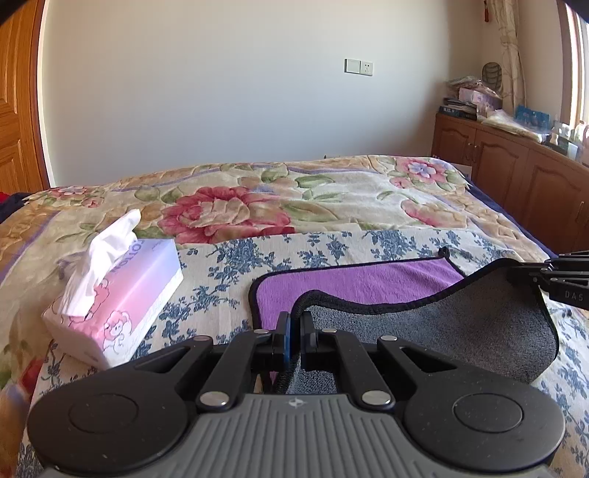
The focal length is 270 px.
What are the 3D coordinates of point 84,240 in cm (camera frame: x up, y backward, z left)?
(2.5, -37.9, 37.9)

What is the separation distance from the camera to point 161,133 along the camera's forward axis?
112.5 centimetres

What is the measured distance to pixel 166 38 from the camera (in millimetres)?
863

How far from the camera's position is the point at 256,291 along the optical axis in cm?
26.9

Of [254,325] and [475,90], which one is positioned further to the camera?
[475,90]

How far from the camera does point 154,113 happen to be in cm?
106.1

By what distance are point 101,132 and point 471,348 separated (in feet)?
5.180

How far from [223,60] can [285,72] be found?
304 millimetres

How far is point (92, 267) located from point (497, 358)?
321 millimetres

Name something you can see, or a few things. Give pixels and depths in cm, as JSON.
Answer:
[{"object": "towel", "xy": [460, 316], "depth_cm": 19.2}, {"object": "wooden cabinet", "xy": [515, 161], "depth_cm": 85.5}, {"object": "floral blanket", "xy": [257, 199], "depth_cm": 52.4}]

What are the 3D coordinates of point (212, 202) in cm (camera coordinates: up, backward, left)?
(10.2, -51.1, 16.6)

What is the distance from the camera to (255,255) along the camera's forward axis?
1.080 feet

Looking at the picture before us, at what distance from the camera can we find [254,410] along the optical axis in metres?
0.055

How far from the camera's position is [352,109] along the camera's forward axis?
125.2 cm

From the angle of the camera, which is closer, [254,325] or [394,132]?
[254,325]

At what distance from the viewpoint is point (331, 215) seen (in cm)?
48.1

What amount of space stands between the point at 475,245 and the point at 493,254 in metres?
0.041

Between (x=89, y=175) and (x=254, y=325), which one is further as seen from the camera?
(x=89, y=175)
